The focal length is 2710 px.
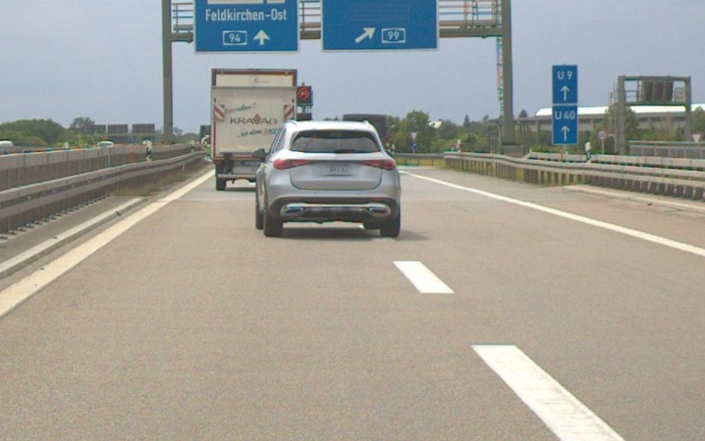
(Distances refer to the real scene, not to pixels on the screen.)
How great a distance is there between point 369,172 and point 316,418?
74.0ft

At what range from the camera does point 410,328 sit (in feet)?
64.4

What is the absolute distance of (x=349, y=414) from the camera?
13991mm

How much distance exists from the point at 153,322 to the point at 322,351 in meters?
2.62

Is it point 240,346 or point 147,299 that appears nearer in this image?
point 240,346

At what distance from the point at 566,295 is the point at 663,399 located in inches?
344

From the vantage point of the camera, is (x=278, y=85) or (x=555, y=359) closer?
(x=555, y=359)

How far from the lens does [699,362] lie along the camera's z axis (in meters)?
17.1

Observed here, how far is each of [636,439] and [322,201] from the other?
23.3 meters

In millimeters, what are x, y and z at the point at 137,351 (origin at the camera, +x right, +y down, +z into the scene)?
(-1396, 846, 17554)

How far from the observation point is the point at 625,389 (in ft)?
50.6

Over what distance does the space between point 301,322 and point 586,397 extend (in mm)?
5437

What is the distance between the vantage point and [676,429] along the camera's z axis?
1342 centimetres

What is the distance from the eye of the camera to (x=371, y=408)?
14204mm

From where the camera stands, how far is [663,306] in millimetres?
22165

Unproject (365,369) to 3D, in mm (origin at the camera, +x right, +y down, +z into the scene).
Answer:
(76, 892, 16421)

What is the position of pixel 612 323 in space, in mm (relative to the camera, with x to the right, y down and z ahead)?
(1937, 758, 20255)

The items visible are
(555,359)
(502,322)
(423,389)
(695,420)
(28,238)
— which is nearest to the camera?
(695,420)

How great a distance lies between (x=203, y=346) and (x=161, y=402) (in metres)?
3.59

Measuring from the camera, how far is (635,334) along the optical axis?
19.4 metres

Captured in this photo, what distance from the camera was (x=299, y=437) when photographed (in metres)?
12.9

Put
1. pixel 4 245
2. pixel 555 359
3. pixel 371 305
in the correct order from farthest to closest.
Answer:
pixel 4 245, pixel 371 305, pixel 555 359
